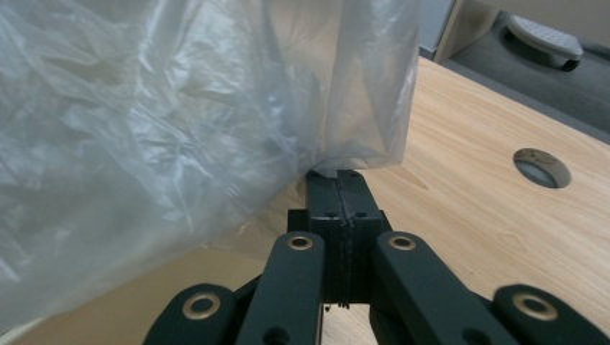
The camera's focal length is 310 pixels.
Quick one: depth of the point at x=284, y=283? I need it in m. About 0.058 m
Need depth of the point at x=354, y=197 from the camera. I need it in m. About 0.091 m
Tell me if the point at x=445, y=193 is farther away than the point at x=328, y=127. Reply YES or NO. YES
